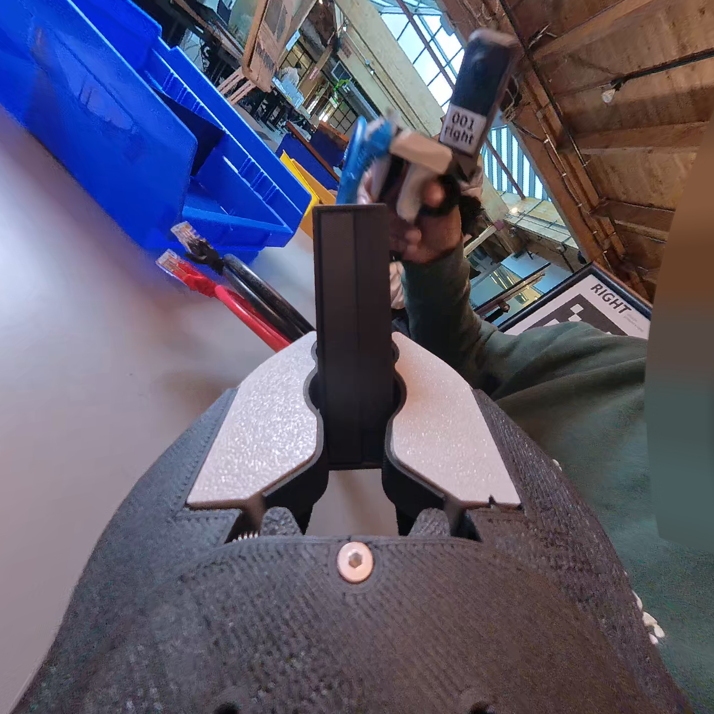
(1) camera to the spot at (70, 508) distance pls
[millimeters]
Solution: I'd estimate 123 mm.
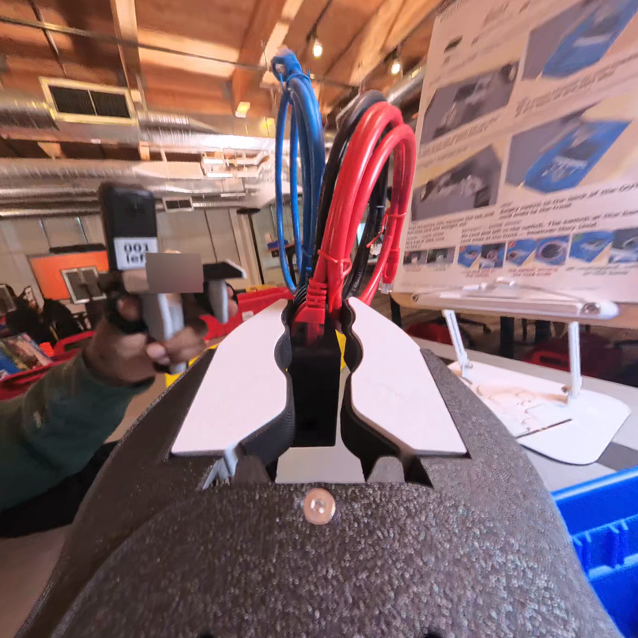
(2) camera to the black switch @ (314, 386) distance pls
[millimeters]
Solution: I'd estimate 120 mm.
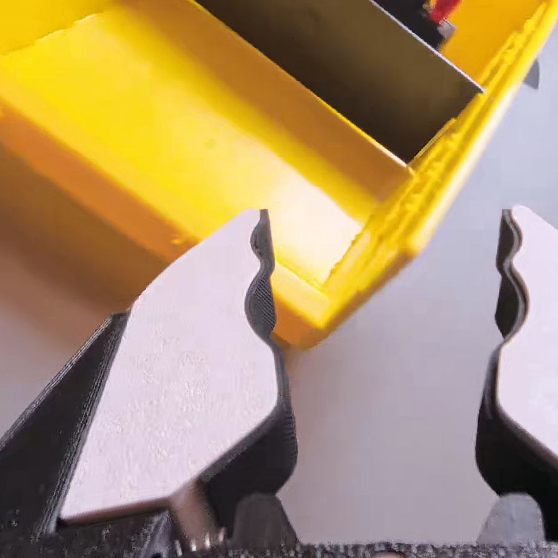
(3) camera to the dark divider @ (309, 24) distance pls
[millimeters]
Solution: I'd estimate 265 mm.
